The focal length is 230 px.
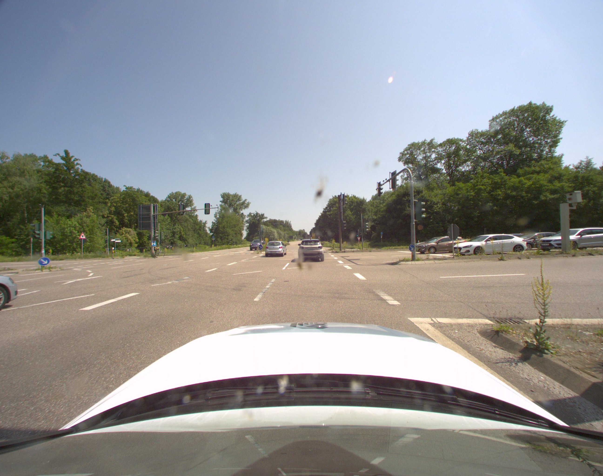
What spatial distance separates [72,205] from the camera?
4721 centimetres

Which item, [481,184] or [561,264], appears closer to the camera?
[561,264]

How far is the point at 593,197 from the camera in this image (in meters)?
29.6

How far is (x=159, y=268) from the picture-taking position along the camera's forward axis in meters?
14.4

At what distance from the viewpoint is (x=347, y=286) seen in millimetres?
7037

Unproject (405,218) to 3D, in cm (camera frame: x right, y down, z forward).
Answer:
(1786, -317, 4045)

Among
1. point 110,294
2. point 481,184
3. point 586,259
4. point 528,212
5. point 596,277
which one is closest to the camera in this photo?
point 110,294

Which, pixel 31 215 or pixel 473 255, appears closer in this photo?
pixel 473 255

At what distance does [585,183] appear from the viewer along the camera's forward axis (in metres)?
30.9

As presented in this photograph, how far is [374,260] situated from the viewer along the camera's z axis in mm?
15110

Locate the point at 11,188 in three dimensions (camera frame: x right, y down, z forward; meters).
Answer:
(-60.02, -9.64, 45.95)

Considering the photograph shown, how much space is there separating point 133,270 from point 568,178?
5146 cm

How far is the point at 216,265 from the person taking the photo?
1436 cm

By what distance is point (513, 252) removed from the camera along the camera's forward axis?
13771mm

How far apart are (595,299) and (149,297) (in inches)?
422

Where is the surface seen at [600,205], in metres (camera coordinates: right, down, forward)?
(38.98, -4.09, 29.82)

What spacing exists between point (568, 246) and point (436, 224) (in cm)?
2451

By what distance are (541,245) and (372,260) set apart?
513 inches

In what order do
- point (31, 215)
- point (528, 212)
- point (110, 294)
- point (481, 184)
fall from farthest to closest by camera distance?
point (31, 215) > point (481, 184) > point (528, 212) > point (110, 294)

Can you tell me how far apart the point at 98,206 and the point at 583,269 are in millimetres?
83478

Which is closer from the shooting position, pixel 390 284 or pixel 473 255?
pixel 390 284

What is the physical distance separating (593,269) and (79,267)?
31936mm

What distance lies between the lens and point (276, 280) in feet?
27.2
